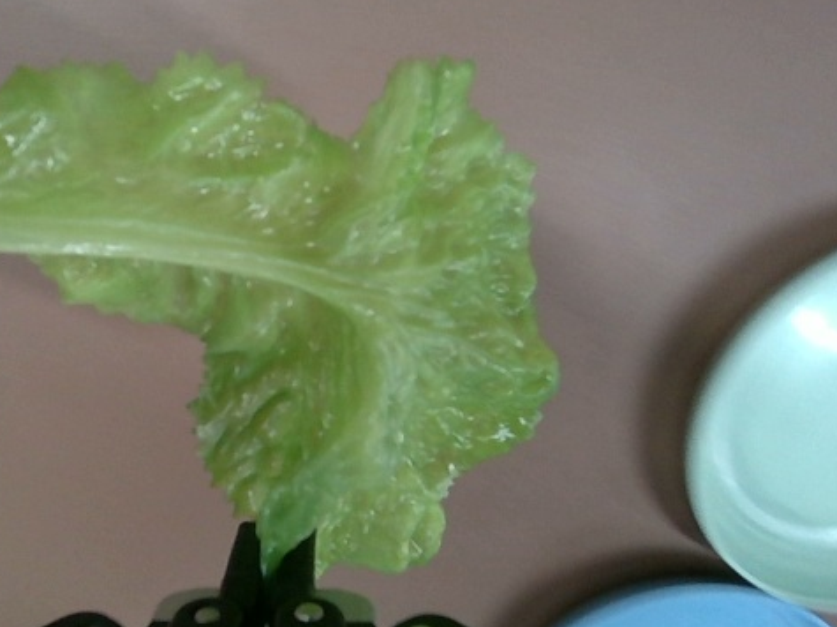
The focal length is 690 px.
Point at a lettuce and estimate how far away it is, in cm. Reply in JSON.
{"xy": [279, 324], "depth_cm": 15.8}
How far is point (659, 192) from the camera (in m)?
0.300
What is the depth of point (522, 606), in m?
0.374
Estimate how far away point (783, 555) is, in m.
0.345
